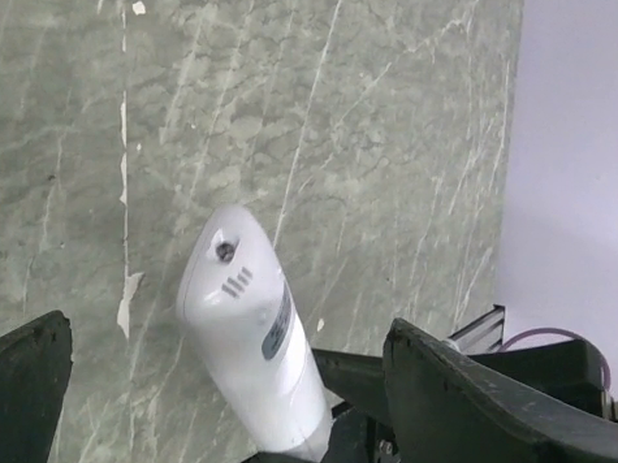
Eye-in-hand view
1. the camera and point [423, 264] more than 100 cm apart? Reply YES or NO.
NO
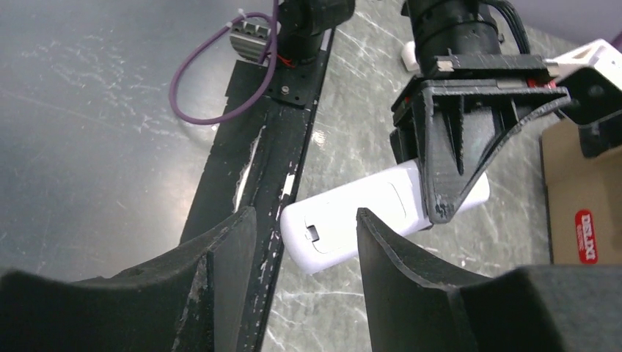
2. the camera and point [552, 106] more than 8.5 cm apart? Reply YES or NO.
YES
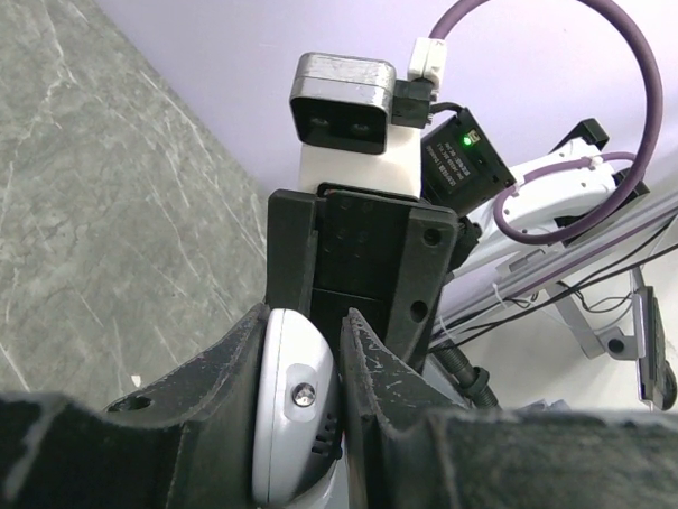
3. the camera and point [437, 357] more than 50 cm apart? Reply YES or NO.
YES
